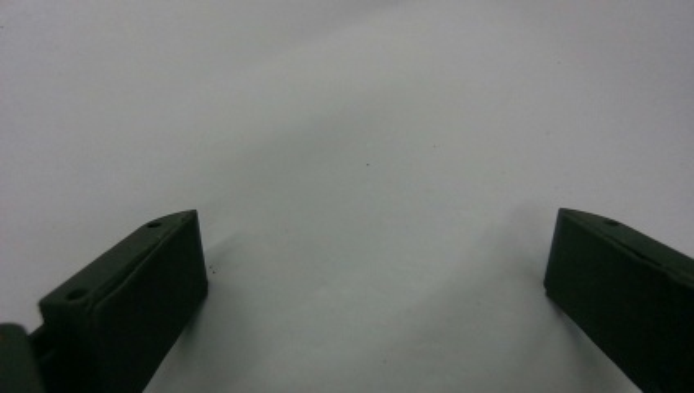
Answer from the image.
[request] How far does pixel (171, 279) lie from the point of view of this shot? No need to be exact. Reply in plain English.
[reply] About 68 mm.
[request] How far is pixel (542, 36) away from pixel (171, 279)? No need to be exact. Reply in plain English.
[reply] That's roughly 163 mm.
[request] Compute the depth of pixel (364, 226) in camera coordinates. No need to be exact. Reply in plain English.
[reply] 107 mm or so.
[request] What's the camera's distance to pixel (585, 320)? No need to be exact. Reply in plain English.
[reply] The depth is 76 mm.
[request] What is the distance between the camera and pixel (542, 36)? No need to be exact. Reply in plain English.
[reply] I'd say 148 mm.
